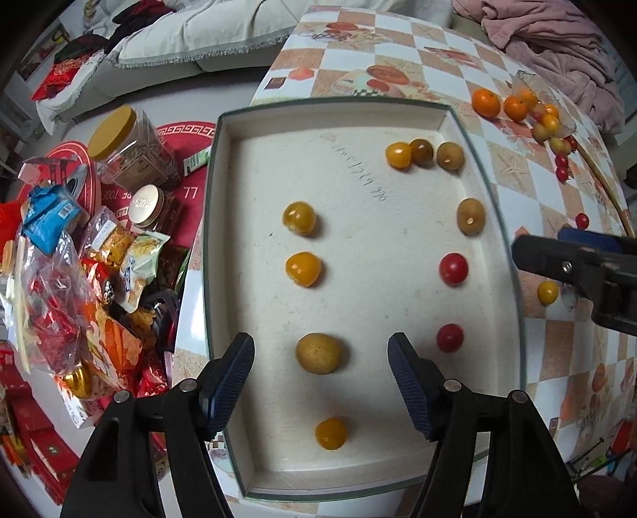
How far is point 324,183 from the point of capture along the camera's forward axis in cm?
18.3

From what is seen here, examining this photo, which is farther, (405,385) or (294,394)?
(294,394)

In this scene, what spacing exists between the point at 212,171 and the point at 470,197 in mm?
208

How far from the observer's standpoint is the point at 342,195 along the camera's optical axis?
0.593ft

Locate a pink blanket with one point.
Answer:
[557, 47]

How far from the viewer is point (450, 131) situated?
0.180m

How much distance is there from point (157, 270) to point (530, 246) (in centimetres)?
39.0

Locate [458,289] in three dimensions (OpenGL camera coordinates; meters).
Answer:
(0.105, -0.013, -0.167)

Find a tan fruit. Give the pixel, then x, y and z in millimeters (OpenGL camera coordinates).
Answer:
(318,352), at (-1, -46, -137)

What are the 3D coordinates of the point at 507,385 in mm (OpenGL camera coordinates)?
(147, -90, -138)

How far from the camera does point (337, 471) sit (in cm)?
13.8

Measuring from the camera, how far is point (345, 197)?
18.0 centimetres

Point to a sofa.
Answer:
(191, 36)

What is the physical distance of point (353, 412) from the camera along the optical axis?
0.493ft

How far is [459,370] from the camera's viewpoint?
0.509 feet

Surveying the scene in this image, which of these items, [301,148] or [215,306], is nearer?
[215,306]

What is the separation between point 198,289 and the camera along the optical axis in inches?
6.78

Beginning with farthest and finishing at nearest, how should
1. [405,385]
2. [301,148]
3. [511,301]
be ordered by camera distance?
[301,148], [511,301], [405,385]

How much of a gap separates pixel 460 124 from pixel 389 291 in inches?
6.54

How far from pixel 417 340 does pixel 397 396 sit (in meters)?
0.043

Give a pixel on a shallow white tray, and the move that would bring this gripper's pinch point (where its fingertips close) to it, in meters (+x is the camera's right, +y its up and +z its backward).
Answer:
[223, 167], offset (-0.077, 0.118, -0.042)
